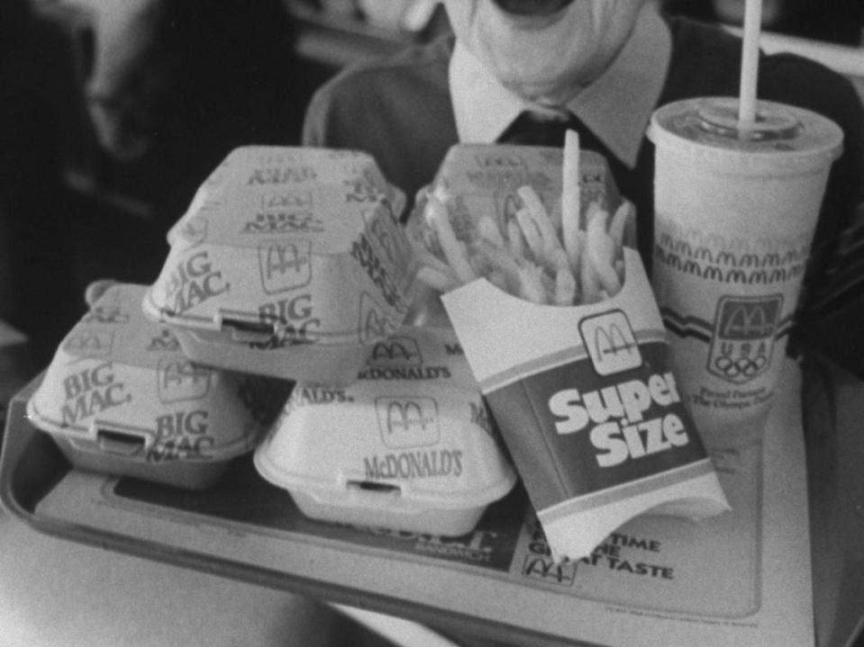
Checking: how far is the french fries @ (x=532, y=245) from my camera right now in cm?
~83 cm
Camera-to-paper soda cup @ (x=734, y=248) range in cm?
~82 cm
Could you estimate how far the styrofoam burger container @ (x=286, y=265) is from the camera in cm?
~79 cm
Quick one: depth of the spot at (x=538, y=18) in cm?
~93 cm
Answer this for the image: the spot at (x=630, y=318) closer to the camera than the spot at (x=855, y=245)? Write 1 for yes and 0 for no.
1
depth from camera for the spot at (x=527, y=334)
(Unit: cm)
~79 cm
